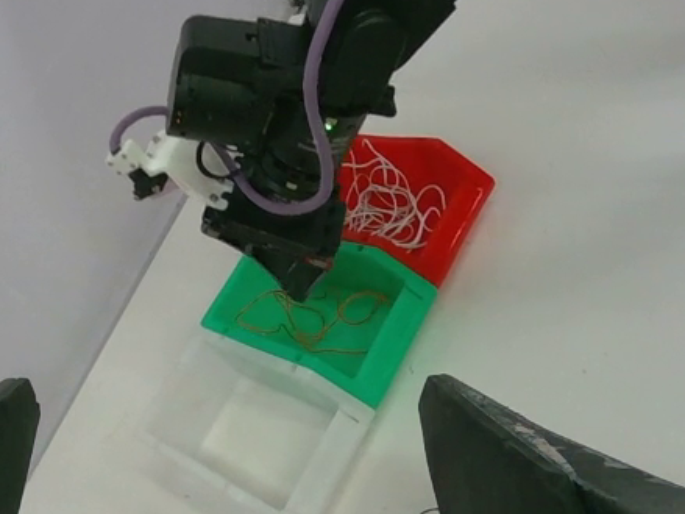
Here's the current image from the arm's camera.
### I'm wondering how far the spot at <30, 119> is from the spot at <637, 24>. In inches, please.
25.0 in

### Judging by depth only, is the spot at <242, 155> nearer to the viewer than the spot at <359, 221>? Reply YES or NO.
YES

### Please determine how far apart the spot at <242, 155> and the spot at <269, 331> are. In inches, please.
10.8 in

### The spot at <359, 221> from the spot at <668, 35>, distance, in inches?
13.2 in

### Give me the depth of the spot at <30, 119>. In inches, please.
28.3 in

